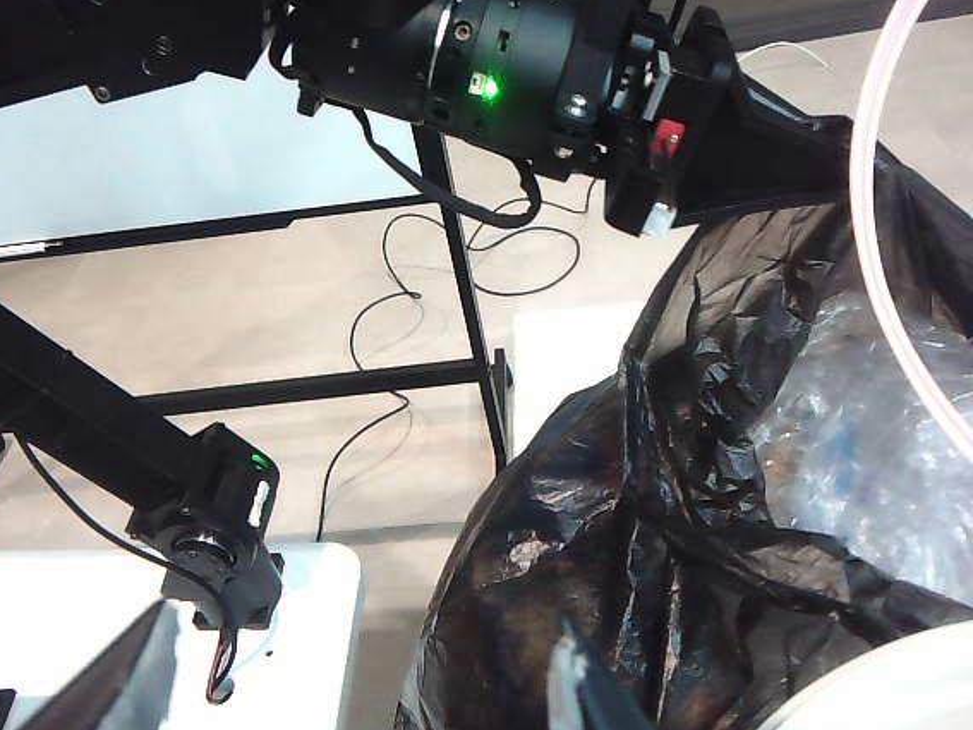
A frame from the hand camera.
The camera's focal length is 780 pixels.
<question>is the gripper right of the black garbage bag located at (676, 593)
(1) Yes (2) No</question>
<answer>2</answer>
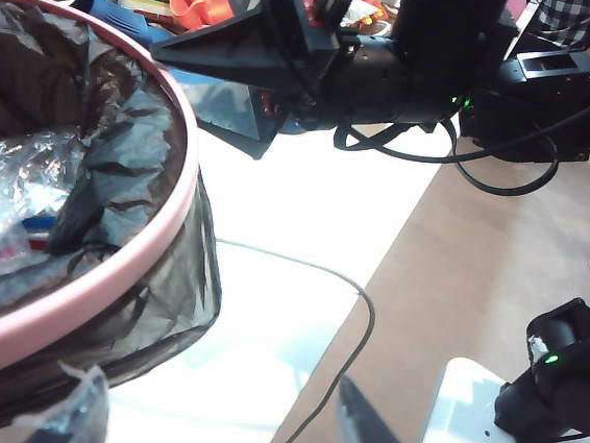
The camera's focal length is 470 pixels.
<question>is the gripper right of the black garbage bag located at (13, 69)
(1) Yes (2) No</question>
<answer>1</answer>
